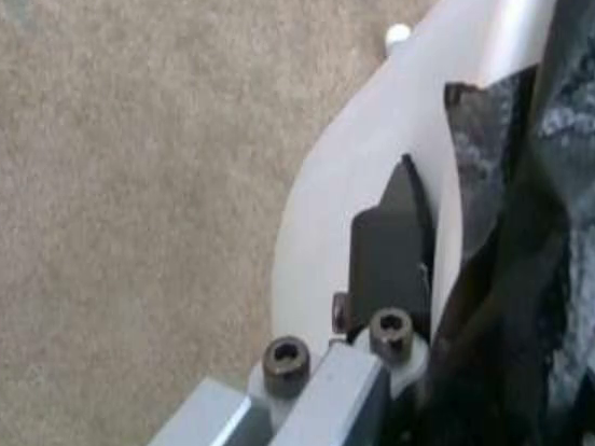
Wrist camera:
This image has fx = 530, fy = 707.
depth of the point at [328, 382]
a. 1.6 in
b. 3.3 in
b
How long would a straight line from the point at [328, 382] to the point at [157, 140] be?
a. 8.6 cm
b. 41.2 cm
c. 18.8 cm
b
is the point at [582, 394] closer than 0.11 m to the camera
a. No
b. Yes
b
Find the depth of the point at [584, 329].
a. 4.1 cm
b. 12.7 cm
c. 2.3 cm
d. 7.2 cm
d
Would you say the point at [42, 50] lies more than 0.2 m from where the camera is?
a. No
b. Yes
b
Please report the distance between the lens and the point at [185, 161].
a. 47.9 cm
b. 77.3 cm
a
